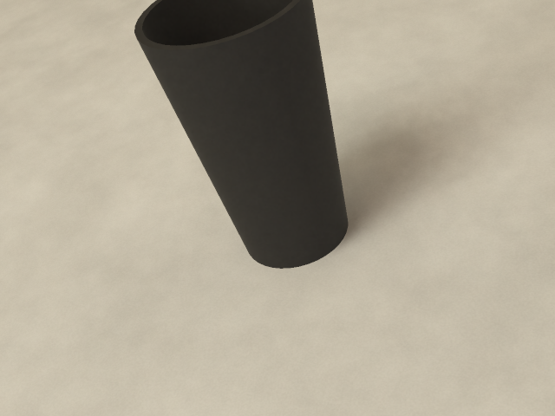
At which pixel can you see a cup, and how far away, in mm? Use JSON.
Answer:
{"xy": [255, 117], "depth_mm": 296}

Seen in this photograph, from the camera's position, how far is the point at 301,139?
31.0 centimetres

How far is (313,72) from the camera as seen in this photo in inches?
11.93

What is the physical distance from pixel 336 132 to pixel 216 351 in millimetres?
147

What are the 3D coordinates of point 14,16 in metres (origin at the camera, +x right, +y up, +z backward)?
(-0.218, 0.158, -0.686)

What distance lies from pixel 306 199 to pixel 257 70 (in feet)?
0.21

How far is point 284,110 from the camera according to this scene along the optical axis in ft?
0.98

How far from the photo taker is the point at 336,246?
0.35 meters

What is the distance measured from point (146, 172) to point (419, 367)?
205 millimetres

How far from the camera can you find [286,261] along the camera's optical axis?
13.64 inches

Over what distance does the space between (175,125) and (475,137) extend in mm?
173

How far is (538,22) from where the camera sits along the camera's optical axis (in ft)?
1.49

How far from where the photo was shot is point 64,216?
42.8 cm

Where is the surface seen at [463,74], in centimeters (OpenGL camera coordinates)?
(9.7, 6.9, -43.1)

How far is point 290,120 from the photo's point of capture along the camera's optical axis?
303 mm

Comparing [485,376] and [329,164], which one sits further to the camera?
[329,164]

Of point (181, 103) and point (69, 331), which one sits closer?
point (181, 103)

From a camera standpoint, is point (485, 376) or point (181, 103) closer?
point (485, 376)
